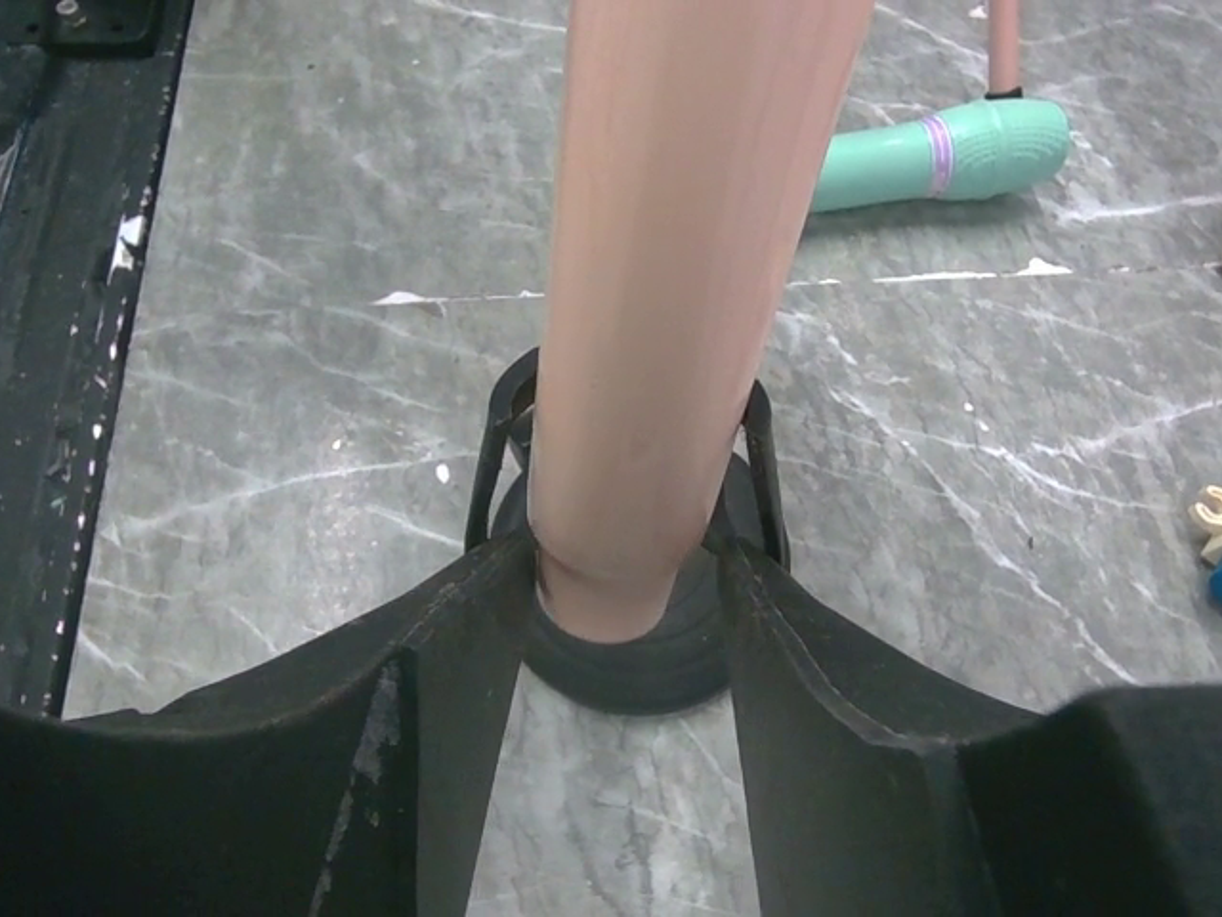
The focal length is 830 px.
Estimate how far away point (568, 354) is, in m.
0.114
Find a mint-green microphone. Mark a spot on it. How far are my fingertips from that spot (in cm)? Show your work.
Where the fingertips would meet: pixel (613, 559), depth: about 14.9 cm
Mint-green microphone: pixel (986, 148), depth: about 37.5 cm
Forward = object depth - fingertip depth = 37.5 - 14.9 = 22.6 cm
Right of the fingertips: about 16.1 cm
Down from the fingertips: about -15.8 cm
Distance = sqrt(forward^2 + right^2 + down^2) = sqrt(22.6^2 + 16.1^2 + (-15.8)^2) = 31.9 cm
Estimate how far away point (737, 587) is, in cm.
12.7
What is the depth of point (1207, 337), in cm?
38.6
